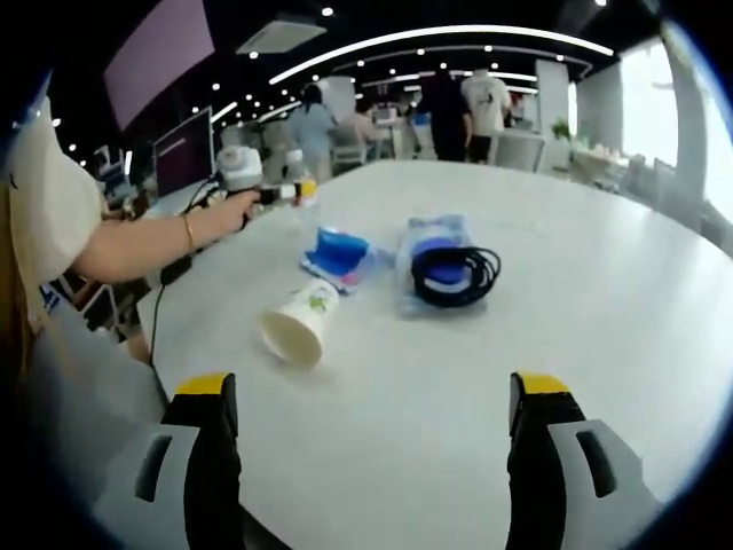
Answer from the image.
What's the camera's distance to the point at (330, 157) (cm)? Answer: roughly 282.5 centimetres
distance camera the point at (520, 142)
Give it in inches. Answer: roughly 46.7 inches
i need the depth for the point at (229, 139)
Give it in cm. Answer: roughly 396.4 centimetres
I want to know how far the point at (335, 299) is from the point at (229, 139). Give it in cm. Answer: roughly 551.8 centimetres
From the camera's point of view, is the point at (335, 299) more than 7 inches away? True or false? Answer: true
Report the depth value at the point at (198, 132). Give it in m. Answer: roughly 0.489 metres
